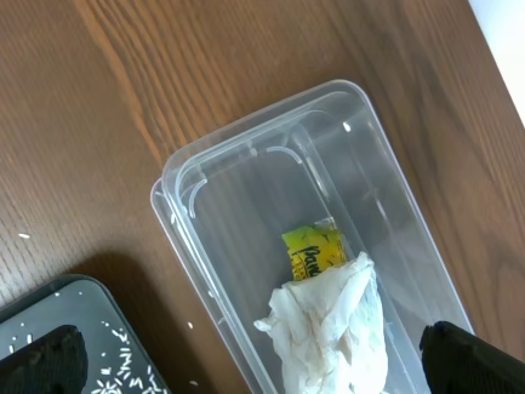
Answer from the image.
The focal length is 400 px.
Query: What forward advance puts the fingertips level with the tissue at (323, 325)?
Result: 15.7 centimeters.
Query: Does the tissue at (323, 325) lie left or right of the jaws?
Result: Right.
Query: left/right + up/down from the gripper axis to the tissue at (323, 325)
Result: 5.6 centimeters to the right, then 14.0 centimeters down.
